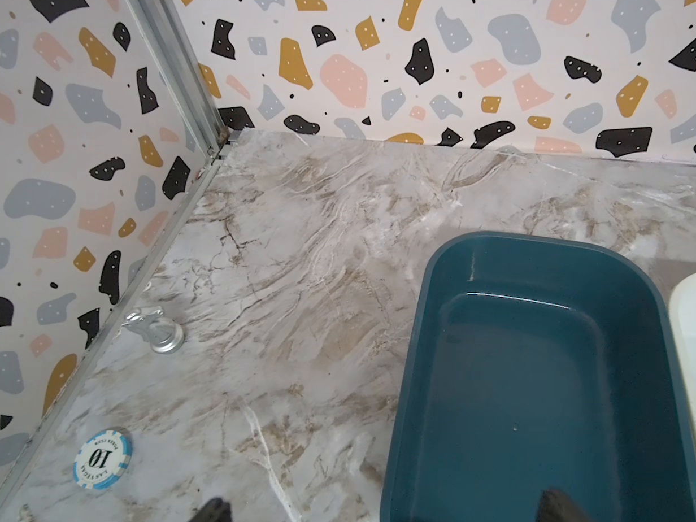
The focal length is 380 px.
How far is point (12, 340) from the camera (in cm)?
33.4
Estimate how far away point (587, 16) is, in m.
0.36
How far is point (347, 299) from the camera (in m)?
0.35
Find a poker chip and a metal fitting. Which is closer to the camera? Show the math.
Poker chip: pixel (101, 458), depth ≈ 28.9 cm
Metal fitting: pixel (155, 330), depth ≈ 31.9 cm
Depths: 28.9 < 31.9
Answer: poker chip
